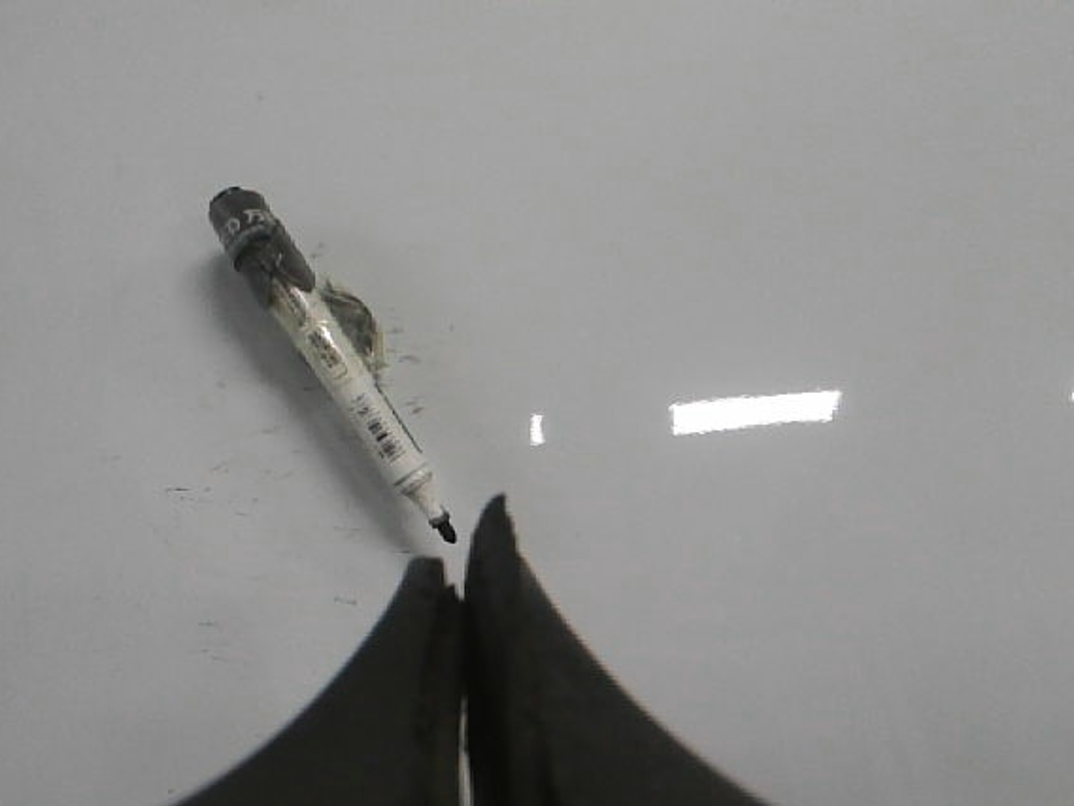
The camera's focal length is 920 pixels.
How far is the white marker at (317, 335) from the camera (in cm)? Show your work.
True span ≈ 13.7 cm
Opposite edges: (223, 191), (452, 542)
Apparent span = √((452 − 223)² + (542 − 191)²) = 419 px
Depth = focal length × true span / apparent span = 920 × 13.7 / 419 = 30.1 cm
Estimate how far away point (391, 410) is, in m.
0.304
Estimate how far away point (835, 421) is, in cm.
32.6
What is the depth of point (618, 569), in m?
0.321
